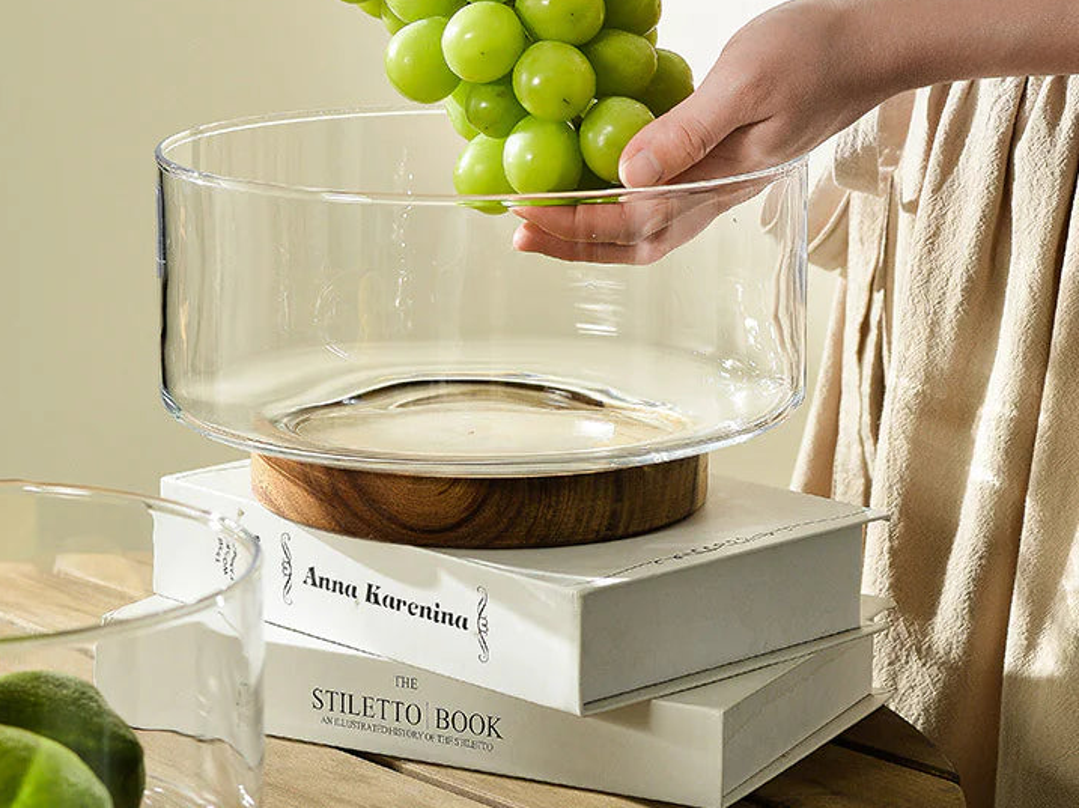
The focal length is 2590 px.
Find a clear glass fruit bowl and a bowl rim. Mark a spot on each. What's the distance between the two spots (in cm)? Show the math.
Clear glass fruit bowl: pixel (459, 309), depth ≈ 96.9 cm
Bowl rim: pixel (417, 200), depth ≈ 93.7 cm
Difference in the image plane ≈ 4.3 cm
Depth difference = 96.9 − 93.7 = 3.2 cm
Total distance = √(difference in the image plane² + depth difference²) = √(4.3² + 3.2²) = 5.4 cm
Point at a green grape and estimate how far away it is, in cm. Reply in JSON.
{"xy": [562, 3], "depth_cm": 100.2}
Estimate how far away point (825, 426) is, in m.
1.42
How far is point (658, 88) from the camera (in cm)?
104.9
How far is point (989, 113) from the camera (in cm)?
127.0
